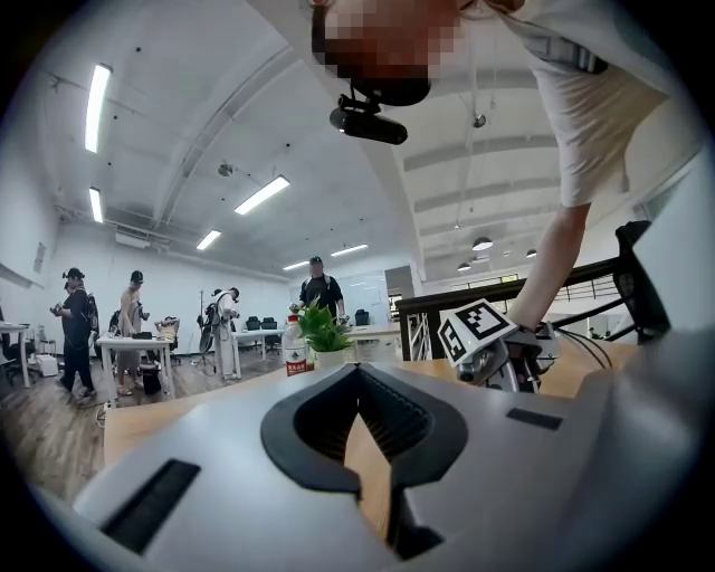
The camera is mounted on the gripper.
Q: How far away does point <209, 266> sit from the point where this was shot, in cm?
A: 446.1 centimetres
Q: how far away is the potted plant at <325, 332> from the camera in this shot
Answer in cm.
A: 55.3 centimetres
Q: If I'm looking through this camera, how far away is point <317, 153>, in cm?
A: 253.5 centimetres
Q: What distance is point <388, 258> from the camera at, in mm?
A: 5976 millimetres
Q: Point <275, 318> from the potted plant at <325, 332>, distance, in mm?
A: 6658 millimetres
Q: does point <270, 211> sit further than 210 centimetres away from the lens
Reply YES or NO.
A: YES
